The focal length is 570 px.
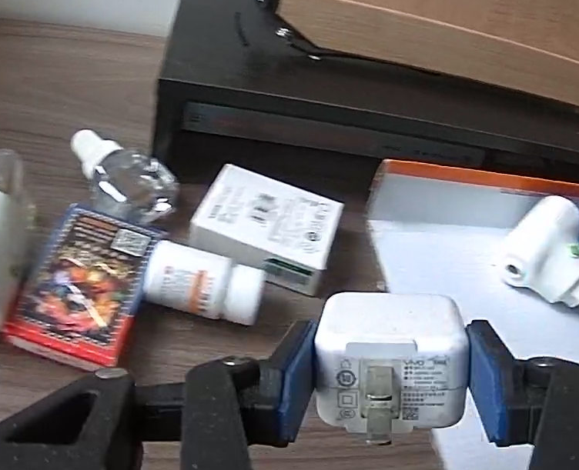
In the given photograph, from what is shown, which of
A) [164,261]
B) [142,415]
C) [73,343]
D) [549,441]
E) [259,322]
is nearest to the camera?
[549,441]

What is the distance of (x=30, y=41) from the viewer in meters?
0.45

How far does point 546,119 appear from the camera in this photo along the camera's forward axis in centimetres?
39.1

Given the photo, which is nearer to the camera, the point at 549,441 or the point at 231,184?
the point at 549,441

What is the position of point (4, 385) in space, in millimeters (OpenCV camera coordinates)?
(-137, 71, 242)

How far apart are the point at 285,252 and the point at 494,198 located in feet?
0.54

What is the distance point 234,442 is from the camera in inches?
3.14

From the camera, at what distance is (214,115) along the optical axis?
1.308 feet

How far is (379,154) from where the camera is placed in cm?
43.3

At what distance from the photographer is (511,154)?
15.10 inches

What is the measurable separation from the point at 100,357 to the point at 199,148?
0.19m

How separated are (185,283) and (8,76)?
0.869 ft

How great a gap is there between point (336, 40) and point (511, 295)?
0.20 meters

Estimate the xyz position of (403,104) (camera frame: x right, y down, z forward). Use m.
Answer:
(0.071, -0.083, 0.352)

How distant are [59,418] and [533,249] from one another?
307 mm

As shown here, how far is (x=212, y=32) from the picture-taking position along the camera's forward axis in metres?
0.36

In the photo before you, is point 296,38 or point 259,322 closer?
point 259,322

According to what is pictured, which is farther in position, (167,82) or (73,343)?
(167,82)

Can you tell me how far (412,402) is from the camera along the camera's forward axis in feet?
0.42

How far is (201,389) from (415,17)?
1.072 feet

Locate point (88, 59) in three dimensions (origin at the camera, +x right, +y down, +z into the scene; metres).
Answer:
(-0.174, -0.143, 0.450)

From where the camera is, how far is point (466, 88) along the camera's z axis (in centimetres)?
39.0

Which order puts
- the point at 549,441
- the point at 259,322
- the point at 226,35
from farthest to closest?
1. the point at 226,35
2. the point at 259,322
3. the point at 549,441
